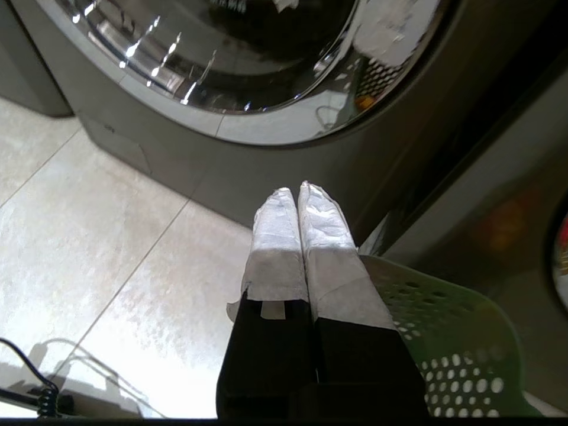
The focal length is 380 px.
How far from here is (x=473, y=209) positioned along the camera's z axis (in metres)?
0.473

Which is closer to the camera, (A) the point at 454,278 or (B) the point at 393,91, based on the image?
(B) the point at 393,91

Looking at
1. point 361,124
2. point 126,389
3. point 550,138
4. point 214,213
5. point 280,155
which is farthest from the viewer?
point 214,213

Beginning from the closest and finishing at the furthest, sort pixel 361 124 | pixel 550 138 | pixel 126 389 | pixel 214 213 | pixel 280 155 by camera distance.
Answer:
pixel 550 138, pixel 361 124, pixel 280 155, pixel 126 389, pixel 214 213

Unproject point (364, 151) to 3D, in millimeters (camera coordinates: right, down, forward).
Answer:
(101, -80, 494)

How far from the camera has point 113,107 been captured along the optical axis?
68.1 cm

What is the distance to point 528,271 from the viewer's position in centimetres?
47.8

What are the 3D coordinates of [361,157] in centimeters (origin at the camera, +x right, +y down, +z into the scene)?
(10.0, -7.3, 50.8)

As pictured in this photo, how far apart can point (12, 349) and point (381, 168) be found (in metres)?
0.742

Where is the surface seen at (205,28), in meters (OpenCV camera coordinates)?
(-0.093, -0.215, 0.439)

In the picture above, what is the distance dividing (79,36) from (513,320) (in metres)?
0.752

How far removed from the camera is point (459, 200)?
0.482 meters

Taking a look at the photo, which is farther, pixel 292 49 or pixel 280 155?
pixel 280 155

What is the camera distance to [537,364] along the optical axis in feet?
2.077

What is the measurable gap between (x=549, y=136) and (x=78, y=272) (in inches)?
31.98

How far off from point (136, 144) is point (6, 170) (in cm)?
36.9

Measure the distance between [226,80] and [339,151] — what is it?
0.572 ft

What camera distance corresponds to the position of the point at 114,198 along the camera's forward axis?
0.856 metres

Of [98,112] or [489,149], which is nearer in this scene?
[489,149]

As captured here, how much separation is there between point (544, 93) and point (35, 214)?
921 millimetres

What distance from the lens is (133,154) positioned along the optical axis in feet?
2.651

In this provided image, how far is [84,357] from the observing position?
702mm

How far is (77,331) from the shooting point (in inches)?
28.39
